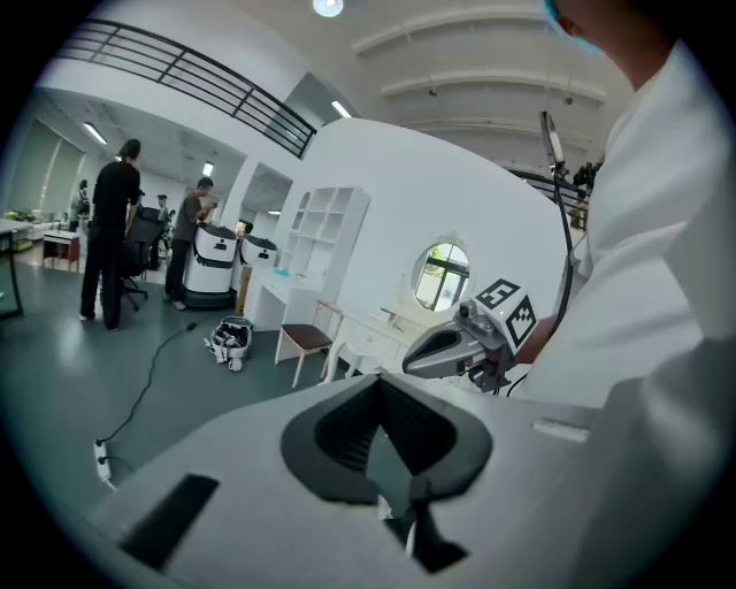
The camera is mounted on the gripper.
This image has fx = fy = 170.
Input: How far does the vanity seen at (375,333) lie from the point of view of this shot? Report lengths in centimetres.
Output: 105.4
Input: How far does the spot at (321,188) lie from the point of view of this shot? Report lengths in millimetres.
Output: 1730
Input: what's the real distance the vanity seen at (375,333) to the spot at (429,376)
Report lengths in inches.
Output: 33.8
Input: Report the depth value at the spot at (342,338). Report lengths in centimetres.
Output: 111.9
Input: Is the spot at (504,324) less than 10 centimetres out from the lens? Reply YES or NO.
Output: NO
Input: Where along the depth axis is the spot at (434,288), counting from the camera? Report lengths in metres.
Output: 1.354
